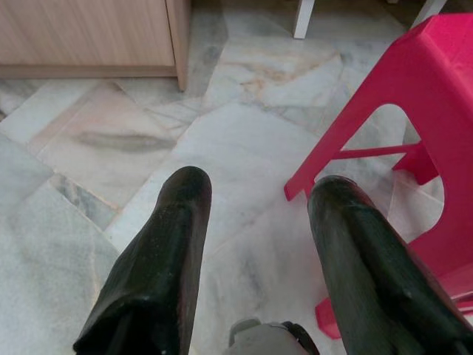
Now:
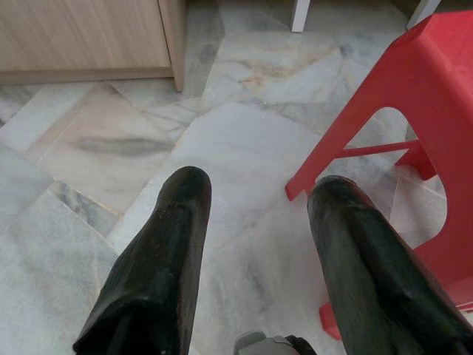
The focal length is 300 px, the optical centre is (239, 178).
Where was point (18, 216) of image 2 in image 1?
[16, 207]
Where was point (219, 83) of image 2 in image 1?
[222, 84]
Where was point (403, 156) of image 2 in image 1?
[400, 160]
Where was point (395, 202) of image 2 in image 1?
[392, 205]
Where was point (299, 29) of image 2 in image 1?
[301, 36]
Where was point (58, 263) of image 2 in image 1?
[55, 255]
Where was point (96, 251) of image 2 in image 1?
[94, 243]
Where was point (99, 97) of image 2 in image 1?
[102, 93]
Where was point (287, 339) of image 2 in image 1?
[283, 324]
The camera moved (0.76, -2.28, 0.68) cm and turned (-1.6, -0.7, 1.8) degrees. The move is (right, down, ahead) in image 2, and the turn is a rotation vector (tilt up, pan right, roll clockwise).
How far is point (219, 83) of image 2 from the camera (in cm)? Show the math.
Same point in image 1: (222, 84)
Lens distortion: small
With the camera's turn undone = (222, 84) rotated by (1.6, 0.7, -1.8) degrees = (222, 75)
Parallax in y = 75 - 83 = -8 px, too small to triangulate
Depth by eye ≈ 87.8 cm
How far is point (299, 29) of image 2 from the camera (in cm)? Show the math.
Same point in image 1: (301, 36)
Lens distortion: small
With the camera's turn undone = (301, 36) rotated by (1.6, 0.7, -1.8) degrees = (301, 23)
Parallax in y = 23 - 29 = -6 px, too small to triangulate
Depth by eye ≈ 98.9 cm
